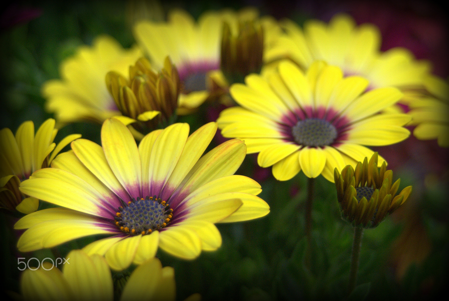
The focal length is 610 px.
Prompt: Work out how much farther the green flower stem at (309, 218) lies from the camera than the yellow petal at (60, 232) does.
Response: ~3.3 cm

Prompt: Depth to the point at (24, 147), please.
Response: ~17.7 cm

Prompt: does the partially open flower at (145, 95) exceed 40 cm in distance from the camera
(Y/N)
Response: N

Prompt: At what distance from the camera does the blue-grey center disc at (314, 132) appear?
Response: ~19.3 cm

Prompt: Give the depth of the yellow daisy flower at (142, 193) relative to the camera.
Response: ~18.2 cm

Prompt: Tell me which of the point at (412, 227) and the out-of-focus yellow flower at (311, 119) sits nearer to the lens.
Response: The out-of-focus yellow flower at (311, 119)

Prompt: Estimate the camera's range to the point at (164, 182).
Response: ~18.0 cm

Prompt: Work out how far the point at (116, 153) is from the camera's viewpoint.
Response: ~17.5 cm

